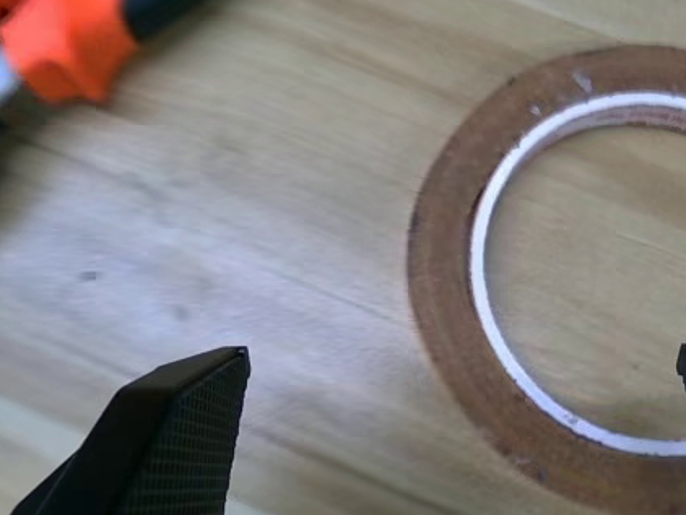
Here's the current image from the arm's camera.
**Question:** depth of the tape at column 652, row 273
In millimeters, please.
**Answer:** About 141 mm

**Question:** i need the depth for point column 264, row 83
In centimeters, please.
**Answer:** About 15.7 cm

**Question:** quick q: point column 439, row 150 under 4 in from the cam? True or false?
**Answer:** False

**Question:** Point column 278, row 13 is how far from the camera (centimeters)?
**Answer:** About 16.1 cm

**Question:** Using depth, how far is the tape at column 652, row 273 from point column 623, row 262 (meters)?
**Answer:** About 0.007 m

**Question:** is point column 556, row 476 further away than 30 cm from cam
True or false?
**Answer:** False

